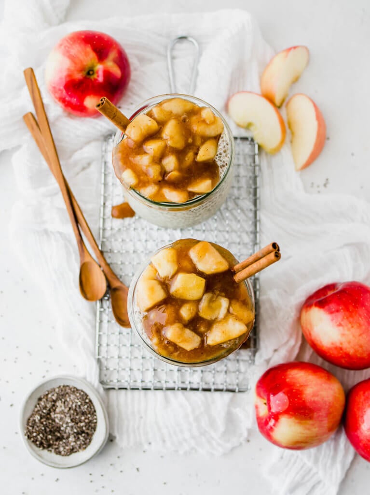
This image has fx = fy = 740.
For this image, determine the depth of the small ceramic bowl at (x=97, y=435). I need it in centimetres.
Approx. 63.9 centimeters
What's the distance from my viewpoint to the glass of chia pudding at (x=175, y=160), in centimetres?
Approx. 53.8 centimeters
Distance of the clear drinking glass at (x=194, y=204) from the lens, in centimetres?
Approx. 56.3 centimeters
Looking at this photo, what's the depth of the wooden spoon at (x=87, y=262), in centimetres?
Approx. 64.3 centimeters
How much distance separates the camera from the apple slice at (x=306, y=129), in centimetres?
Approx. 65.9 centimeters
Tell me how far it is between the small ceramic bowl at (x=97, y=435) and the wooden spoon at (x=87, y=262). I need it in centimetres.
Approx. 15.0 centimeters
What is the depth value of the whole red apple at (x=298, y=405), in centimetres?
Approx. 59.9 centimeters
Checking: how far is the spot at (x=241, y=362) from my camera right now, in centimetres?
Approx. 64.7 centimeters
